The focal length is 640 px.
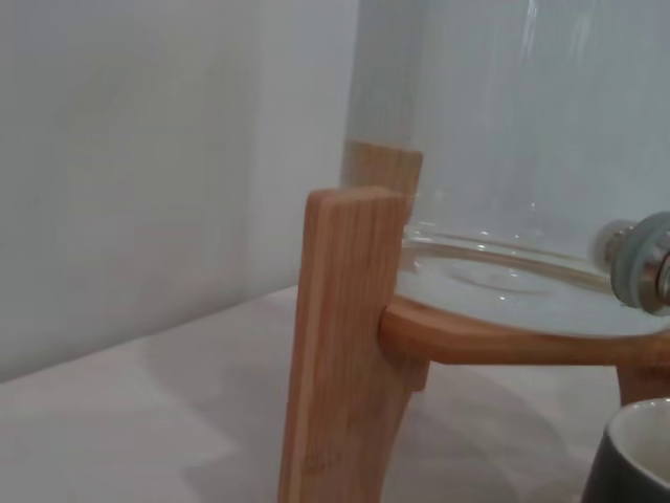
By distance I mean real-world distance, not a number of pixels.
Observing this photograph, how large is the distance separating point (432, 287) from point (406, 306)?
1.8 cm

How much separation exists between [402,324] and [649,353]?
0.089 metres

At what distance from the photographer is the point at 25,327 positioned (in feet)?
1.142

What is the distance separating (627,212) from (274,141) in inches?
11.65

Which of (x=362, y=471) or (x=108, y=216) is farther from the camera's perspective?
(x=108, y=216)

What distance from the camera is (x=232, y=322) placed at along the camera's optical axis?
1.400 feet

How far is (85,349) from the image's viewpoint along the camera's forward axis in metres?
0.382

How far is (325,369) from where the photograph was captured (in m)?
0.212

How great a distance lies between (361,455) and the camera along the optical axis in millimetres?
239

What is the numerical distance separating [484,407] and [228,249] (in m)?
0.205

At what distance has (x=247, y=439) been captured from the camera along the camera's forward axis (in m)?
0.308

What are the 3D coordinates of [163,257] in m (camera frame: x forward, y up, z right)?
(0.410, -0.002, -0.105)

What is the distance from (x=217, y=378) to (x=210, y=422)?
0.042 metres

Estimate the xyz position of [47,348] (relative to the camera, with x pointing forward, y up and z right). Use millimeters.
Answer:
(362, -53, -158)

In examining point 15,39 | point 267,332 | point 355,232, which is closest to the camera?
point 355,232

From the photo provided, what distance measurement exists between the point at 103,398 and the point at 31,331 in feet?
0.205

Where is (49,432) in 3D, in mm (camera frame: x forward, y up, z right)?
(296, -82, -128)

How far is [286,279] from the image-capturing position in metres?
0.517

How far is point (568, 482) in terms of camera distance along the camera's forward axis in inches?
12.12

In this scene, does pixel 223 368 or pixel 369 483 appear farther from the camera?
pixel 223 368

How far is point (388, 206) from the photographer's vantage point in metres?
0.207

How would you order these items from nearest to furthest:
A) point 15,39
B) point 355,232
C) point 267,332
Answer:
point 355,232 < point 15,39 < point 267,332

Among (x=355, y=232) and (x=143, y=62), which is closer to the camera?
(x=355, y=232)
